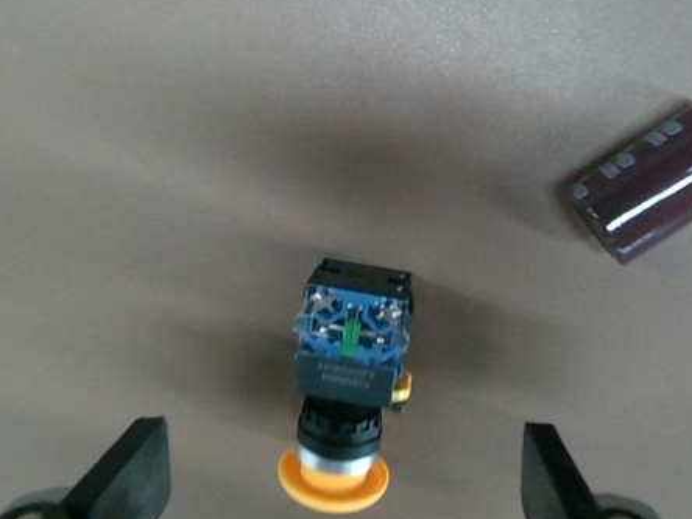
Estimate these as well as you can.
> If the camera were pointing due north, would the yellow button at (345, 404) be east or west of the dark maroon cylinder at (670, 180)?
west
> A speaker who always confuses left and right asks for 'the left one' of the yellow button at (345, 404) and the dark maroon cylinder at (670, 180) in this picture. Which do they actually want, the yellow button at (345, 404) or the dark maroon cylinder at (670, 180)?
the dark maroon cylinder
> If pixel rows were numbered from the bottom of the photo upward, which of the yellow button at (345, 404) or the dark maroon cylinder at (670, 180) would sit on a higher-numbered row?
the dark maroon cylinder
